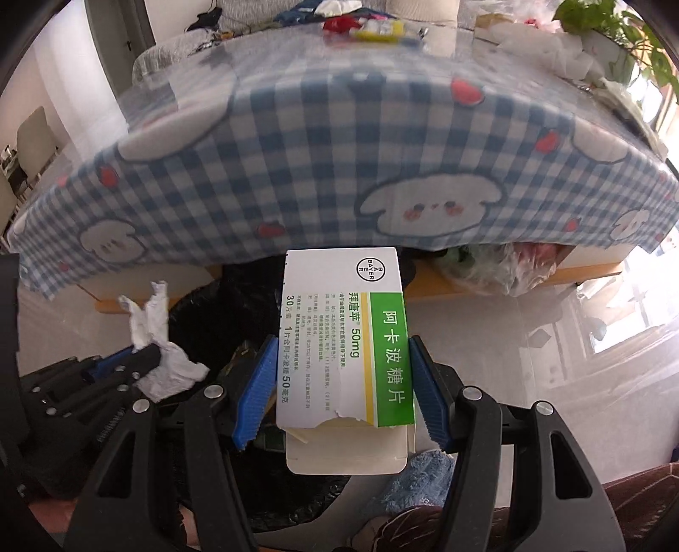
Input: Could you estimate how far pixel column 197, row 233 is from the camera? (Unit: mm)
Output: 206 mm
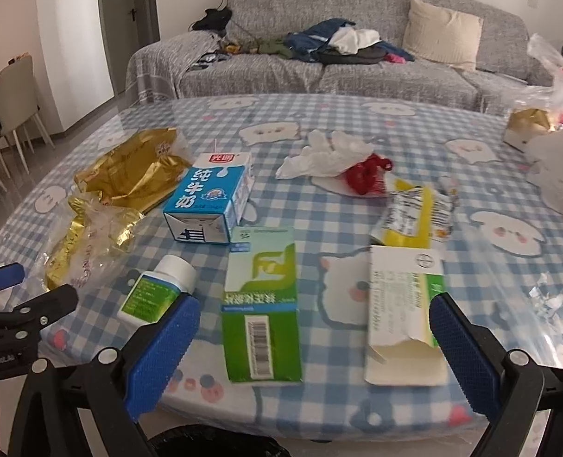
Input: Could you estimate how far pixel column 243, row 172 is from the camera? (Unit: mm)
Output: 297 mm
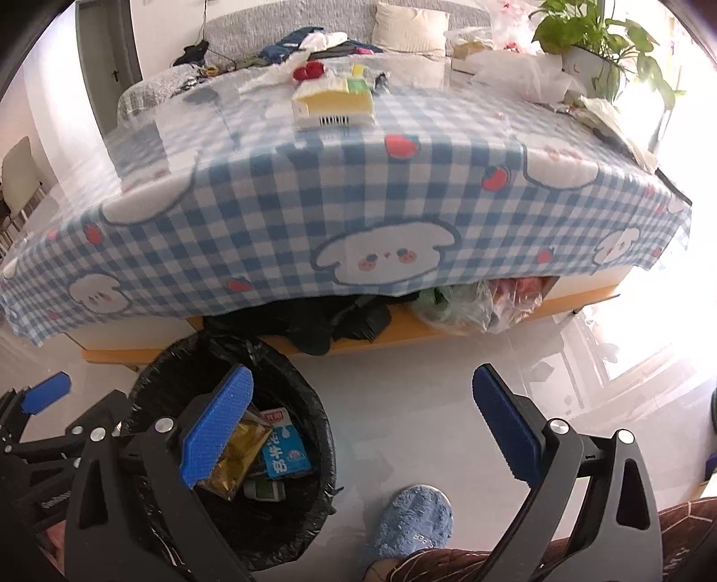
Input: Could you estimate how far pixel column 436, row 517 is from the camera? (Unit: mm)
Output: 325 mm
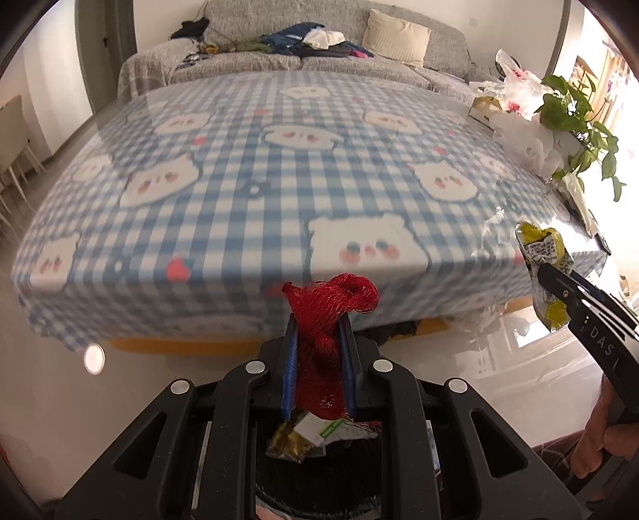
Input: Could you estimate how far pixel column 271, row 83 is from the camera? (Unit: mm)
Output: 422 mm
